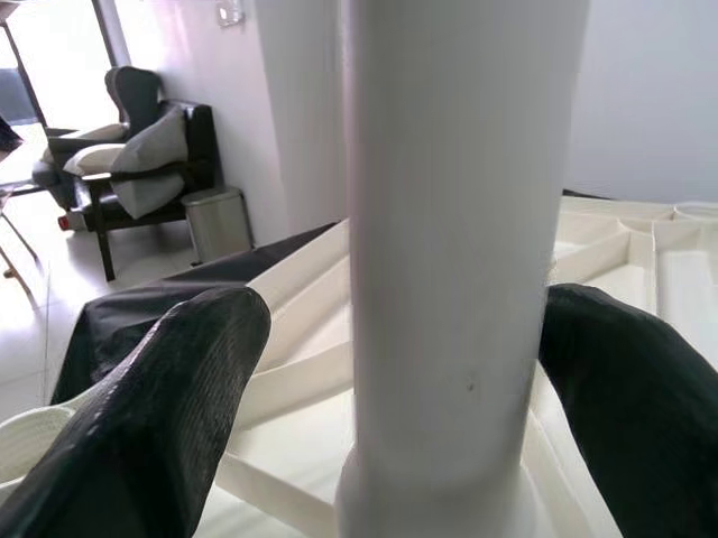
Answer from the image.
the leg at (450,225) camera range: 6 cm
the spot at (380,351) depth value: 7 cm
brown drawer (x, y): Not found
